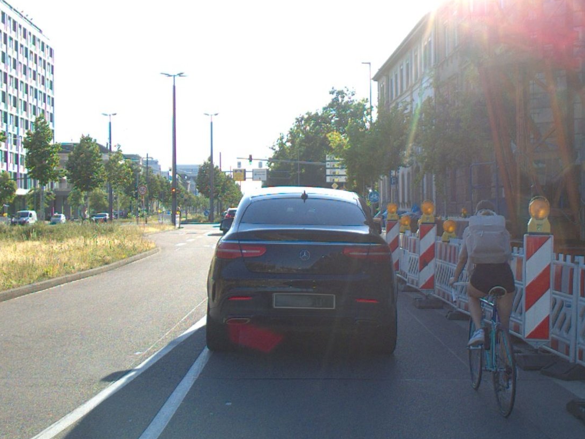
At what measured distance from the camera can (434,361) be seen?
885 centimetres

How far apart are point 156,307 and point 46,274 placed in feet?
15.9

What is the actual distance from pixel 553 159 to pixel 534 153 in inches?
13.2

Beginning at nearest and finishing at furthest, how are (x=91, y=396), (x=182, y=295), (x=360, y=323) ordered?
(x=91, y=396)
(x=360, y=323)
(x=182, y=295)

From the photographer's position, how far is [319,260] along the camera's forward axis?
8208mm

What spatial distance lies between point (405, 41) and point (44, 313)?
47.3m

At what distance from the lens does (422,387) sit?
7.51 meters

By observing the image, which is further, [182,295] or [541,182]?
[541,182]

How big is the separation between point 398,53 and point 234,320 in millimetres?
53869

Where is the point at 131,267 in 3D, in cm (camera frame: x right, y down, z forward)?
(-412, 117, 2232)

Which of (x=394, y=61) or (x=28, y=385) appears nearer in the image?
(x=28, y=385)

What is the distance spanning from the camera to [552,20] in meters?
13.3

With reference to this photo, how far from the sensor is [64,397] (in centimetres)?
703

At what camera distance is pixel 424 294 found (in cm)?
1584

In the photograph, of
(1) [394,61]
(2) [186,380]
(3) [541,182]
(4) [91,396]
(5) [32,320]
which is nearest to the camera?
(4) [91,396]

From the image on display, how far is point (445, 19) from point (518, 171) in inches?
1368

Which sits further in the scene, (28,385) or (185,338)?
(185,338)

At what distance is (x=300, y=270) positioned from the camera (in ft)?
27.1

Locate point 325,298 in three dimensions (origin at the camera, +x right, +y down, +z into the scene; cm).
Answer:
(31, 72, 825)

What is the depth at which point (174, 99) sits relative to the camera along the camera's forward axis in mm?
72495

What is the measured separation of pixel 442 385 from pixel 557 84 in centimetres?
717

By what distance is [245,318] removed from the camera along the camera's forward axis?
828cm

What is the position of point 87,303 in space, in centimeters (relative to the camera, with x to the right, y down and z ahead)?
(-322, 126, 1375)
